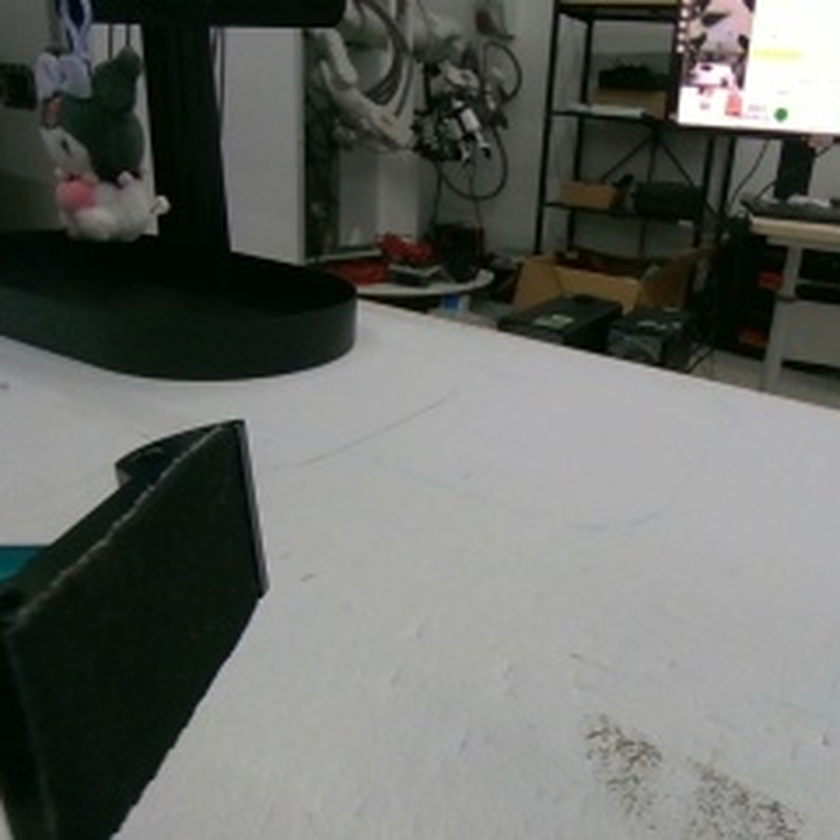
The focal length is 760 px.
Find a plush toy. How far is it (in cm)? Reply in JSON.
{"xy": [110, 201], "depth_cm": 50.4}
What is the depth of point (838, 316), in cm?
177.9
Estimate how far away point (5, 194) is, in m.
2.130
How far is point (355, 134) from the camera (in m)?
2.924
